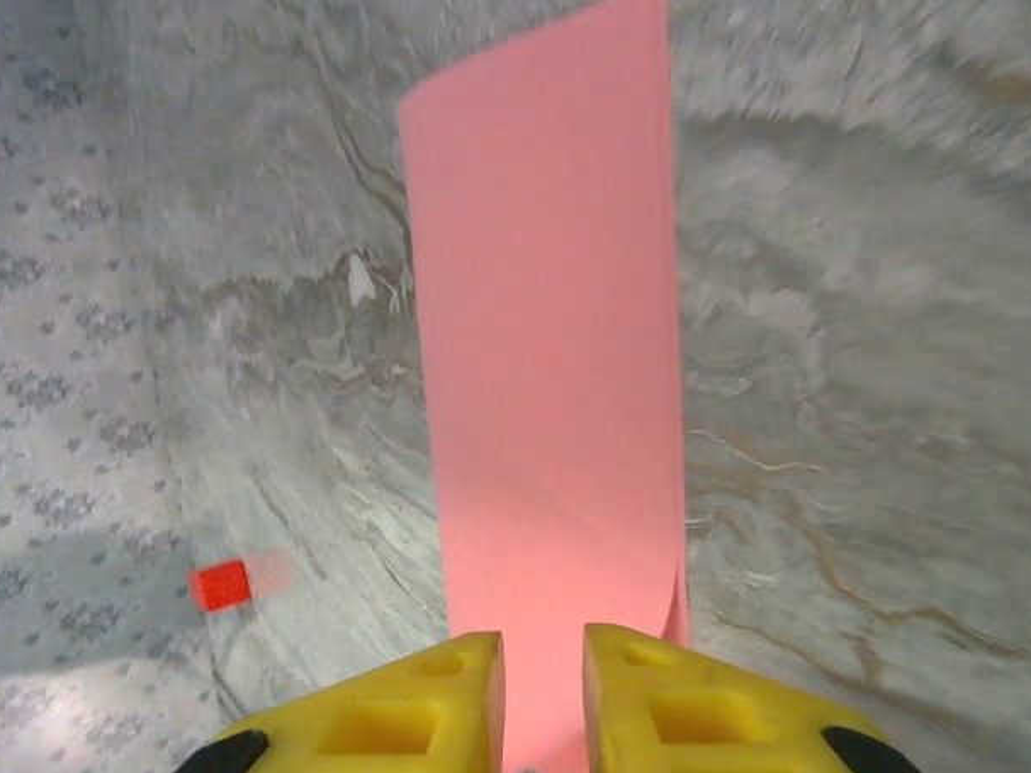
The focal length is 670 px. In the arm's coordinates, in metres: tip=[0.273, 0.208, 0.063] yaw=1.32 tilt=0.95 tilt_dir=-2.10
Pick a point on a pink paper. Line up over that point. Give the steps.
Pink paper: pixel (537, 143)
Where the gripper would land: (756, 562)
Offset right in the image ≈ -0.058 m
Offset up in the image ≈ 0.080 m
Image right, in the arm's axes = (cos(yaw), sin(yaw)) = (cos(1.32), sin(1.32)) = (0.248, 0.969)
Image up, in the arm's axes = (-sin(yaw), cos(yaw)) = (-0.969, 0.248)
Move = offset right · image right + offset up · image up = -0.058 · (0.248, 0.969) + 0.080 · (-0.969, 0.248) = (-0.092, -0.036) m
Target = tip + move = (0.273, 0.208) + (-0.092, -0.036) = (0.181, 0.172) m
Distance to move = √((-0.092)² + (-0.036)²) = 0.099 m
Lined up before the move (within 0.02 m)? 0.099 ≥ 0.02, so no
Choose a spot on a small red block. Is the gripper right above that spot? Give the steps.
Small red block: pixel (219, 586)
Where the gripper would land: (756, 562)
Offset right in the image ≈ -0.414 m
Offset up in the image ≈ -0.164 m
Image right, in the arm's axes = (cos(yaw), sin(yaw)) = (cos(1.32), sin(1.32)) = (0.248, 0.969)
Image up, in the arm's axes = (-sin(yaw), cos(yaw)) = (-0.969, 0.248)
Move = offset right · image right + offset up · image up = -0.414 · (0.248, 0.969) + (-0.164) · (-0.969, 0.248) = (0.056, -0.442) m
Target = tip + move = (0.273, 0.208) + (0.056, -0.442) = (0.329, -0.234) m
Distance to move = √(0.056² + (-0.442)²) = 0.446 m
Lined up (within 0.02 m)? 0.446 ≥ 0.02, so no
